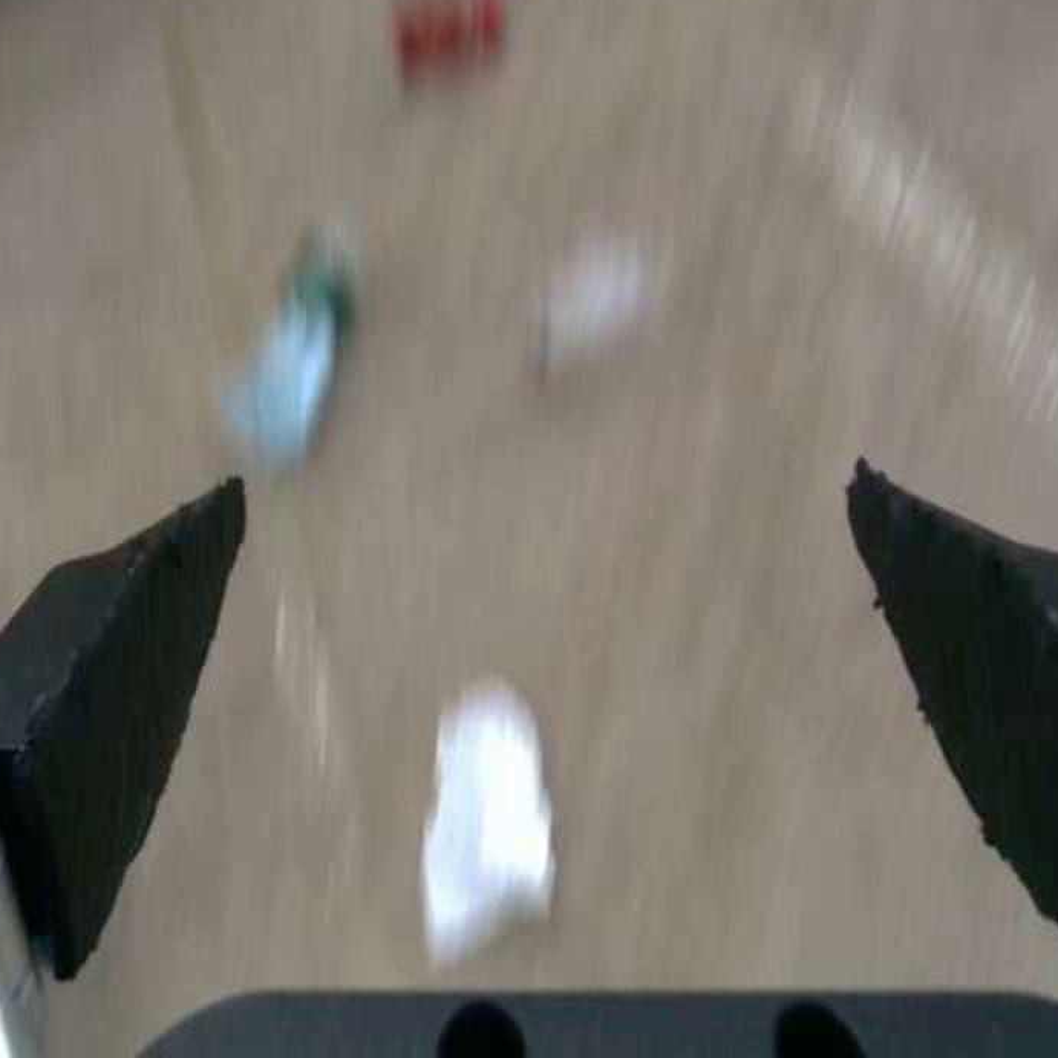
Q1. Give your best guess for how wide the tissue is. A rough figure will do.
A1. My estimate is 8 cm.

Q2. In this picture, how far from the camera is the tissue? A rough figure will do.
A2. That's 47 cm.

